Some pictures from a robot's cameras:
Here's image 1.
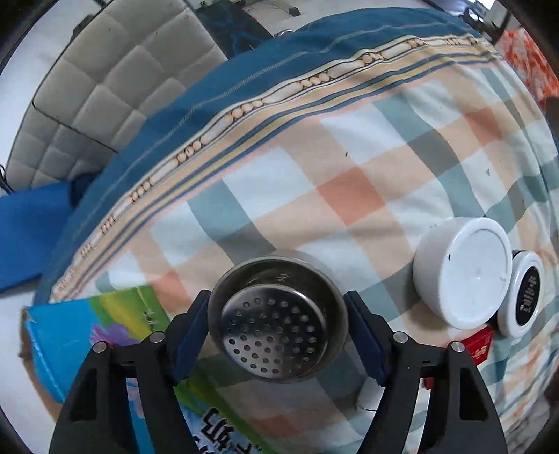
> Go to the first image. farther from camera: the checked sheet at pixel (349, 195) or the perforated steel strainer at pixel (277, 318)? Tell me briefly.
The checked sheet is farther.
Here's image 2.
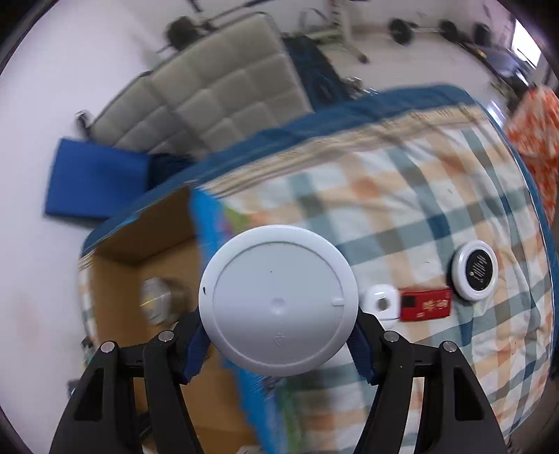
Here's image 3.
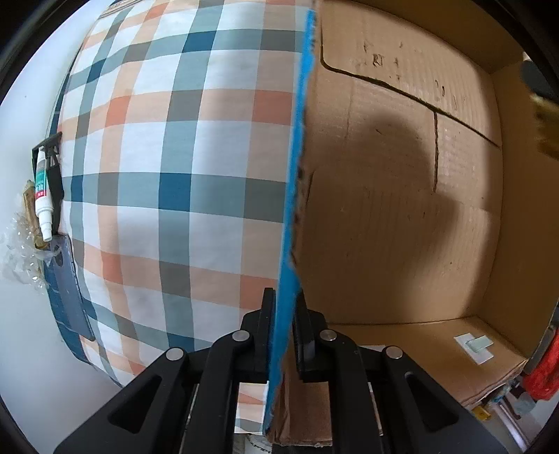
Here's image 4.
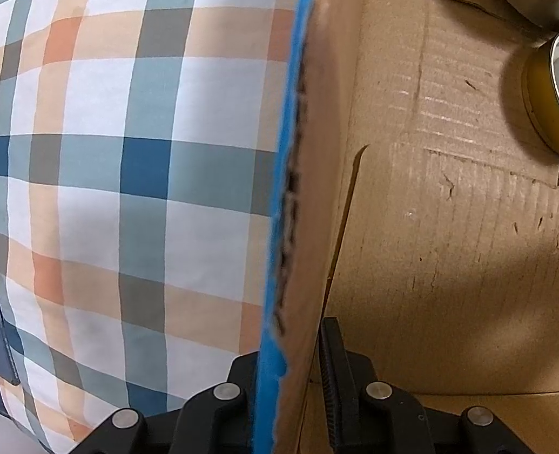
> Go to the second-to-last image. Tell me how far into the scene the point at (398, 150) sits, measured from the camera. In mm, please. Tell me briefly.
Depth: 145 millimeters.
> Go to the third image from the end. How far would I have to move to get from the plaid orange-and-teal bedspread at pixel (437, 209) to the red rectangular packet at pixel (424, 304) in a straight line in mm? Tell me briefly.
They're about 111 millimeters apart.
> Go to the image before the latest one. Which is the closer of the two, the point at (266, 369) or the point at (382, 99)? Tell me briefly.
The closer one is the point at (266, 369).
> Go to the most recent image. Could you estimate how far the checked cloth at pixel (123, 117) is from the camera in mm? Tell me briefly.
Estimated at 153 millimeters.
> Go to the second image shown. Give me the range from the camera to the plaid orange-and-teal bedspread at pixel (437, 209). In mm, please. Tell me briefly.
I'd estimate 206 millimeters.
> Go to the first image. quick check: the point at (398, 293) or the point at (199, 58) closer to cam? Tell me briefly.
Closer: the point at (398, 293)
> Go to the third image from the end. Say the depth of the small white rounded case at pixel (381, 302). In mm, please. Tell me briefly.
211 millimeters, roughly.
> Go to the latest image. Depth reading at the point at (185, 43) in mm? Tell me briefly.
Depth: 143 millimeters.
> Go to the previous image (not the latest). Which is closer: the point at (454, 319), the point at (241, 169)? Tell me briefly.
Closer: the point at (241, 169)
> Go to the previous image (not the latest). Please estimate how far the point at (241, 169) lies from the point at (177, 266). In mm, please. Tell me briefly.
Best guess: 93 millimeters.
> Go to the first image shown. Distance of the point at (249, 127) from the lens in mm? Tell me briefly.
That's 136 millimeters.
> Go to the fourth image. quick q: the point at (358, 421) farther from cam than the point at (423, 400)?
no
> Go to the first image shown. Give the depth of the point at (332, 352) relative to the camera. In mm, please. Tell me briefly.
Close to 90 millimeters.
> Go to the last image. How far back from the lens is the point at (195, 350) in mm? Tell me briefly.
It's about 168 millimeters away.
